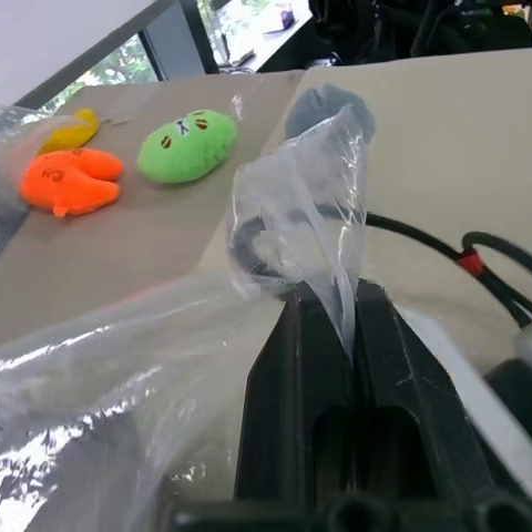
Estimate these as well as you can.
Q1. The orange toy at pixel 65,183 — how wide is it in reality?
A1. 92 millimetres

